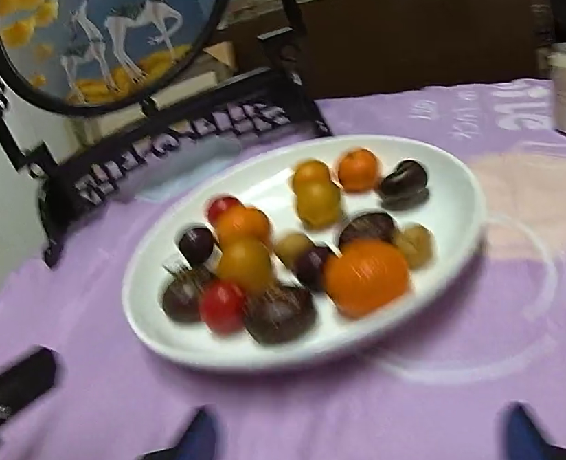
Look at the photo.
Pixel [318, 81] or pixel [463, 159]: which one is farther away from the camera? Pixel [318, 81].
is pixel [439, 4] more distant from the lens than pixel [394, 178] Yep.
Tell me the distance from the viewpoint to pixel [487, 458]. 144 mm.
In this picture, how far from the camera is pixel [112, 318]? 331 mm.
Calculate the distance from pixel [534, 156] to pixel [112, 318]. 392 mm.
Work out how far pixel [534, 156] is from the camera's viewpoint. 328 mm.
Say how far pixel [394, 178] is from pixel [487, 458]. 206 mm.
